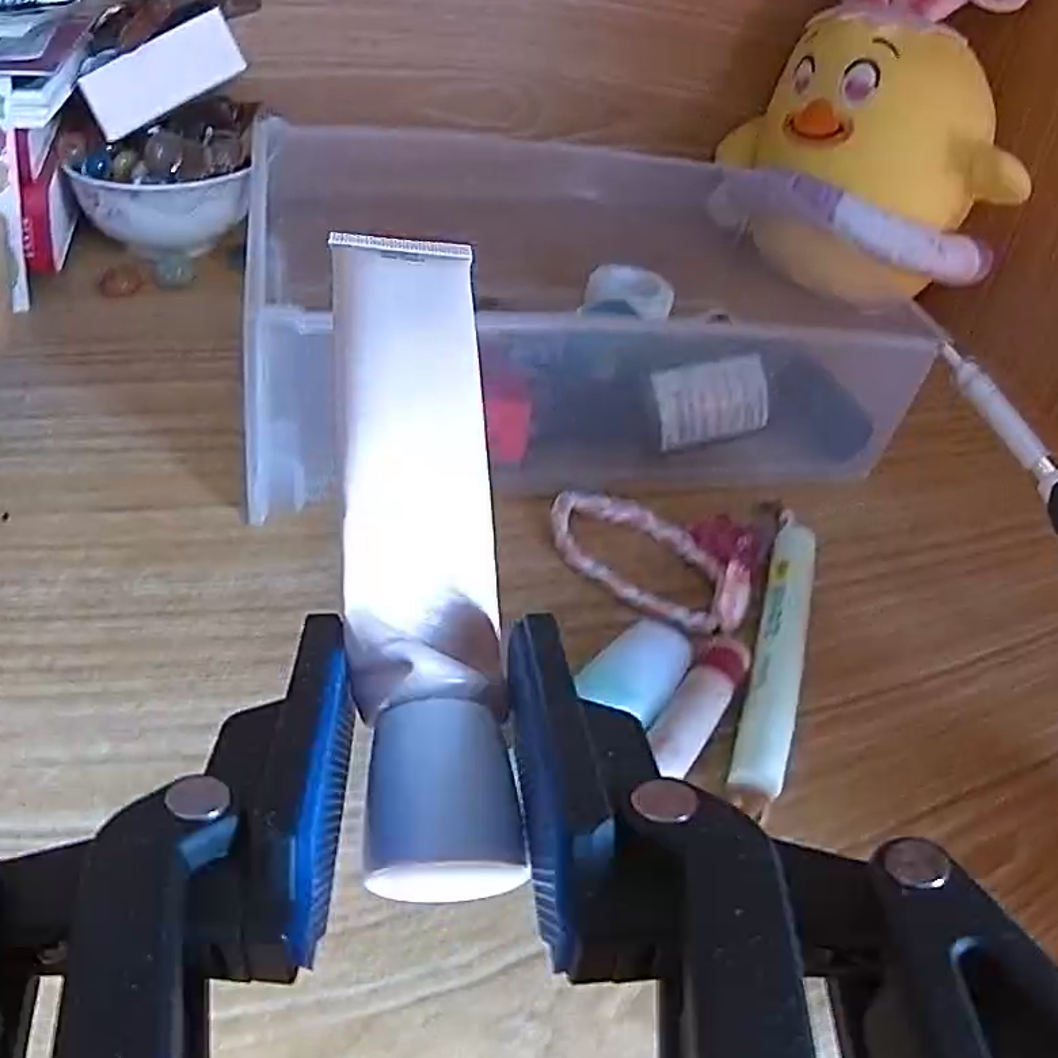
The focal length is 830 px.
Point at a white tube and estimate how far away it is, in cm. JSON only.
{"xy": [410, 425], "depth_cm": 14.3}
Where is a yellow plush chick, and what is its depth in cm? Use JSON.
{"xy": [878, 140], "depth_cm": 36.9}
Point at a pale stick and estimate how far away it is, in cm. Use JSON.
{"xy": [776, 655], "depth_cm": 22.8}
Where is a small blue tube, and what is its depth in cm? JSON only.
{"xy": [640, 655], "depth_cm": 22.4}
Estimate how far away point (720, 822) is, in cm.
7.3
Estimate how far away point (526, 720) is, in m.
0.099
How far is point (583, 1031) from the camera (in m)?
0.151
